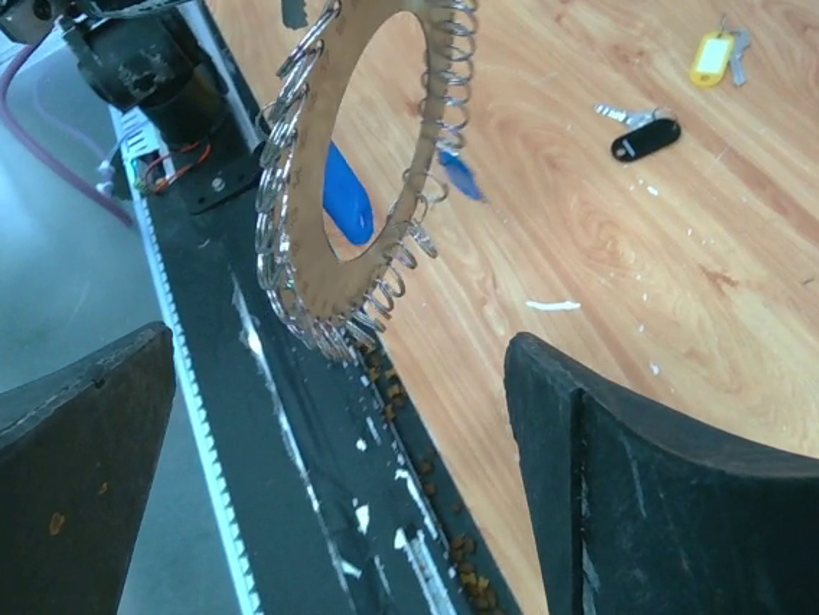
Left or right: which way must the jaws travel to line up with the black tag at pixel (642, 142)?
Right
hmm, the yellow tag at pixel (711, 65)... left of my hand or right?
Right
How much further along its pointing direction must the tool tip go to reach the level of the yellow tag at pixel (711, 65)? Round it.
31 centimeters
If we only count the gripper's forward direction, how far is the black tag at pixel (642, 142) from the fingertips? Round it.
26 centimeters
